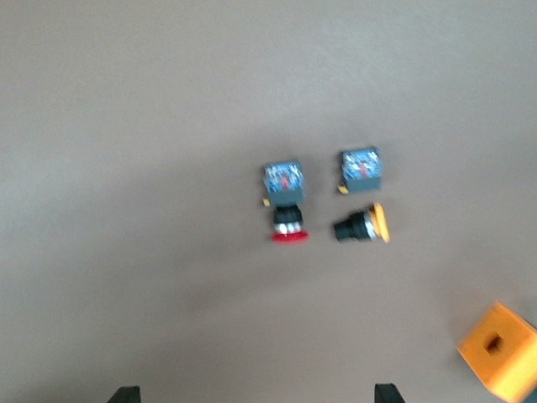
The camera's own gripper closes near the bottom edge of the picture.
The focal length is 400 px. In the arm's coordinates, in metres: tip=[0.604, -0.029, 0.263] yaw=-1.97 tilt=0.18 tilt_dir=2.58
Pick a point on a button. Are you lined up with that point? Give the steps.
Button: pixel (287, 228)
Going straight down, the gripper lands at: (277, 236)
Gap right in the image ~ 0.010 m
Gap up in the image ~ 0.012 m
Image right, in the arm's axes = (cos(yaw), sin(yaw)) = (cos(-1.97), sin(-1.97)) = (-0.389, -0.921)
Image up, in the arm's axes = (-sin(yaw), cos(yaw)) = (0.921, -0.389)
Move = gap right * image right + gap up * image up = 0.010 * (-0.389, -0.921) + 0.012 * (0.921, -0.389) = (0.007, -0.014) m
Goal = tip + move = (0.604, -0.029) + (0.007, -0.014) = (0.611, -0.043) m
Length of the move = sqrt(0.007**2 + (-0.014)**2) = 0.016 m
Lined up (within 0.02 m)? 0.016 < 0.02, so yes
